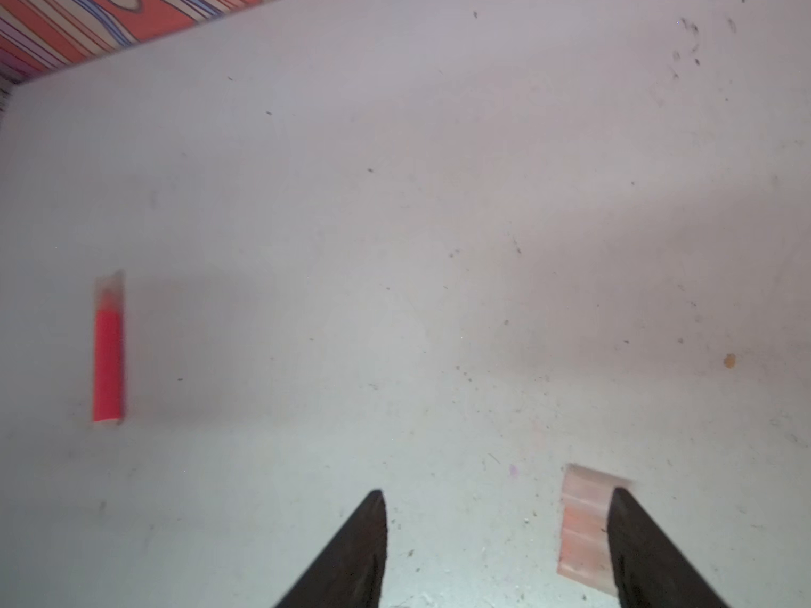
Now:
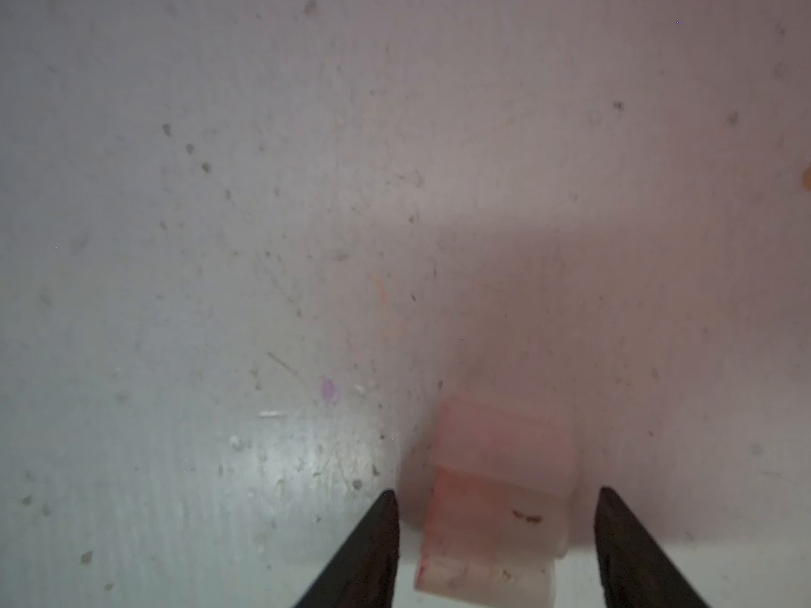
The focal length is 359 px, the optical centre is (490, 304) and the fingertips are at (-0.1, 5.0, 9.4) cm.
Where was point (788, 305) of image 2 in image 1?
[736, 425]
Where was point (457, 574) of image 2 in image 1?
[577, 566]
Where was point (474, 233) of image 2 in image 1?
[571, 398]
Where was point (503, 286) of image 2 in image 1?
[586, 421]
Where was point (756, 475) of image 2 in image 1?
[747, 527]
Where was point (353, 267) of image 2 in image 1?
[523, 415]
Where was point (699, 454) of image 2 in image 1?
[707, 511]
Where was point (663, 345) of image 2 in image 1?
[670, 447]
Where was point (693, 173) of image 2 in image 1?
[667, 365]
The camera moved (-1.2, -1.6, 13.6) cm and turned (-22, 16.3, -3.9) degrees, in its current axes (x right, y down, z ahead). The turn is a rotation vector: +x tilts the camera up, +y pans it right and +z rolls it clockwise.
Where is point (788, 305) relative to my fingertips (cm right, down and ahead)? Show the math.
In image 1: (736, 425)
Lens distortion: small
With the camera's turn undone = (736, 425) rotated by (22, -16.3, 3.9) degrees = (596, 287)
Parallax in x = 596 − 788 = -192 px
Pixels from centre = 596 − 490 = 106 px
Depth = (focal length × move right − pixels from centre × move ahead) / parallax = (359 × (-1.2) − 106 × 13.6) / (-192) = (-430.8 − 1441.6) / (-192) = -1872.4 / (-192) = 9.8 cm
Right of the camera = (x − centre x) × depth / focal length = (788 − 490) × 9.8 / 359 = 8.1 cm
Down from the camera = (y − centre y) × depth / focal length = (305 − 304) × 9.8 / 359 = 0.0 cm
From the fingertips = (right, down, depth) − fingertips = (8.1, 0.0, 9.8) − (-0.1, 5.0, 9.4) = (8.2, -5.0, 0.4) cm
Between the fingers? no
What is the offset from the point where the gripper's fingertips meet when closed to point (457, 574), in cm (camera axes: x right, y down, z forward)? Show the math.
In image 1: (577, 566)
Lens distortion: small
With the camera's turn undone = (577, 566) rotated by (22, -16.3, 3.9) degrees = (456, 392)
Parallax in y = 392 − 574 = -182 px
Pixels from centre = 392 − 304 = 88 px
Depth = (focal length × move down − pixels from centre × move ahead) / parallax = (359 × (-1.6) − 88 × 13.6) / (-182) = (-574.4 − 1196.8) / (-182) = -1771.2 / (-182) = 9.7 cm
Right of the camera ≈ -0.9 cm
Down from the camera ≈ 6.9 cm
From the fingertips = (right, down, depth) − fingertips = (-0.9, 6.9, 9.7) − (-0.1, 5.0, 9.4) = (-0.8, 1.9, 0.3) cm
Between the fingers? maybe
